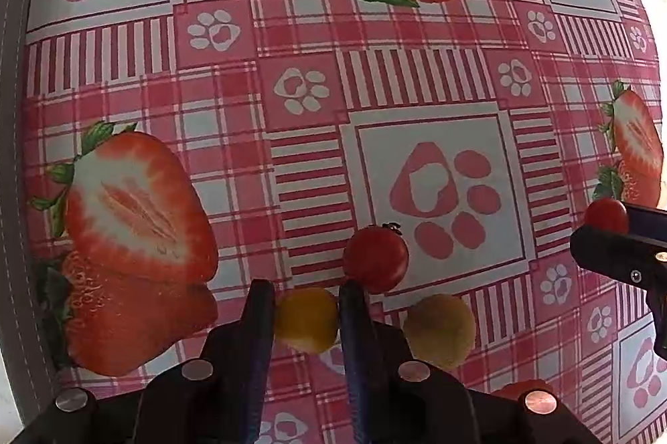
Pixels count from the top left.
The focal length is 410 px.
If someone named the wrong side of the red fruit at (134,210) for the yellowish fruit at (305,315) from the camera's view, which side would the error say: left or right? -> Left.
Lit by the same flash from equal distance, which of the red cherry tomato at (376,253) or the red fruit at (134,210) would block less of the light? -> The red cherry tomato.
For a person facing the camera, which one is on their right, the red fruit at (134,210) or the red cherry tomato at (376,253)? -> The red fruit.
Would a computed width ratio of the red cherry tomato at (376,253) over the red fruit at (134,210) above one be a mistake? -> Yes.
